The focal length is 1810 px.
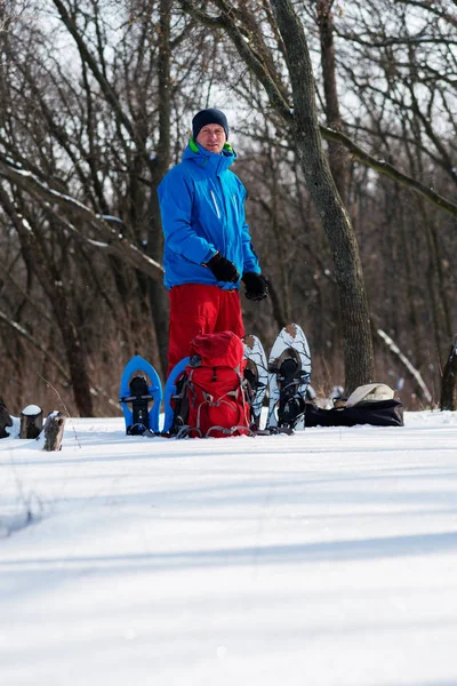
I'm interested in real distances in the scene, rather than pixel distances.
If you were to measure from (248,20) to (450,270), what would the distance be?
42.6 m

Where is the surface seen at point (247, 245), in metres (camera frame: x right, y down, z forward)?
(0.12, -0.62, 11.45)

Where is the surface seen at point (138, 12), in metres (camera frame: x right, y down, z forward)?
(-0.93, -3.44, 18.80)

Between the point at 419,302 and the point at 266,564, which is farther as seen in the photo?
the point at 419,302

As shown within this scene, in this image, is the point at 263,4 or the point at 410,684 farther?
the point at 263,4

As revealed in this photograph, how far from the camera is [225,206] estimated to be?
10867 millimetres

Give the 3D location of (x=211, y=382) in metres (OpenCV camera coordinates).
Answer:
(-0.09, 0.22, 10.02)

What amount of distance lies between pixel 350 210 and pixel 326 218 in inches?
1149

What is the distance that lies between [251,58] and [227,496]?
9.66m

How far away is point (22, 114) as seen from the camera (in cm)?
3266

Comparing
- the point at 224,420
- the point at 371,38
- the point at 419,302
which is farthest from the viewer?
the point at 419,302

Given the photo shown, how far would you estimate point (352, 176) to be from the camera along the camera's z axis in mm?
47531

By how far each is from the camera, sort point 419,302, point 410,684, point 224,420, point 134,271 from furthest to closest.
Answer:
1. point 419,302
2. point 134,271
3. point 224,420
4. point 410,684

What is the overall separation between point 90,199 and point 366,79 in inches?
275

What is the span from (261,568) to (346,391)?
36.0 feet

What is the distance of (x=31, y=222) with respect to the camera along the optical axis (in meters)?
34.7

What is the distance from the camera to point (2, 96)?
27.3 meters

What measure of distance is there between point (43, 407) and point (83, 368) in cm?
126

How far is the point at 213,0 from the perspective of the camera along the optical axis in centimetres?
1538

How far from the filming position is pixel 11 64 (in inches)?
915

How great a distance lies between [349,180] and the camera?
147 ft

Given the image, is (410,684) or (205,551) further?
(205,551)

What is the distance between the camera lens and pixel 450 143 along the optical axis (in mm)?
39937
